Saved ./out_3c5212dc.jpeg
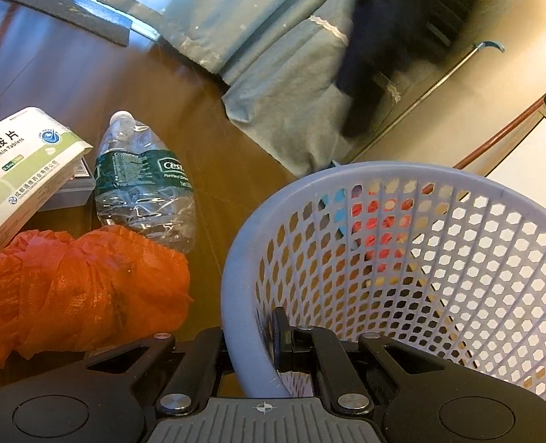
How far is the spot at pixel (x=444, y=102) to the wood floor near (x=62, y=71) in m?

Around 1.001 metres

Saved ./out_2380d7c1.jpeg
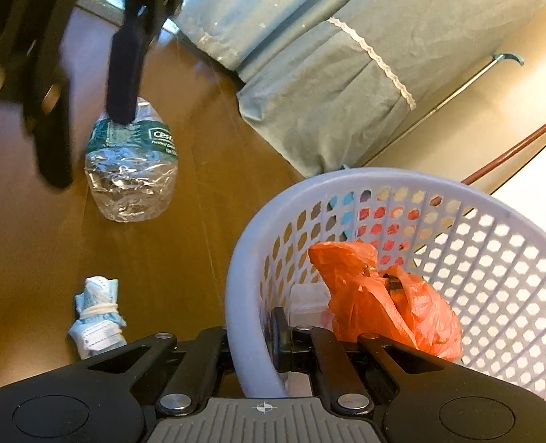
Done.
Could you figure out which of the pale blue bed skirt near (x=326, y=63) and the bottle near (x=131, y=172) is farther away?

The pale blue bed skirt

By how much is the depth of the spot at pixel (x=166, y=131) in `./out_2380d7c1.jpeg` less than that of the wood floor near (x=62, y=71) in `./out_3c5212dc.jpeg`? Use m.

0.046 metres

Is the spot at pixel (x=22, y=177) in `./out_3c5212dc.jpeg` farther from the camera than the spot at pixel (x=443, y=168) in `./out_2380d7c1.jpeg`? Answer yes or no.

No

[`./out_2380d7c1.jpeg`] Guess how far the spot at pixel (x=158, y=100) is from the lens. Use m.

Around 0.473 metres

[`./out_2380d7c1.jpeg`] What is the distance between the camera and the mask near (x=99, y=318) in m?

Around 0.180 metres

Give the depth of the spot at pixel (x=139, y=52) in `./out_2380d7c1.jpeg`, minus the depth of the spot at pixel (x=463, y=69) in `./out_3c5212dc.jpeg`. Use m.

-0.617 metres

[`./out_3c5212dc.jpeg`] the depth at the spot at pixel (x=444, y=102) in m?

Around 0.816 metres

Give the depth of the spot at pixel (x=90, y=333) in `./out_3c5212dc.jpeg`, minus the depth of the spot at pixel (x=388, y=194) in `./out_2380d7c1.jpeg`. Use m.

-0.103 metres

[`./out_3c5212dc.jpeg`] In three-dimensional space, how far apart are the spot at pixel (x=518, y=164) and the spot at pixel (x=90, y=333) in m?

Around 0.959 metres

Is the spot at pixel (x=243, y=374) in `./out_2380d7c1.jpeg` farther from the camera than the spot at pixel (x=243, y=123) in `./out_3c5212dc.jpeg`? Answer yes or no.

No

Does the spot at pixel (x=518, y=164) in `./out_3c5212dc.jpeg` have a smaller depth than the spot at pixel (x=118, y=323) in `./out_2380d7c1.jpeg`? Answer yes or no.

No

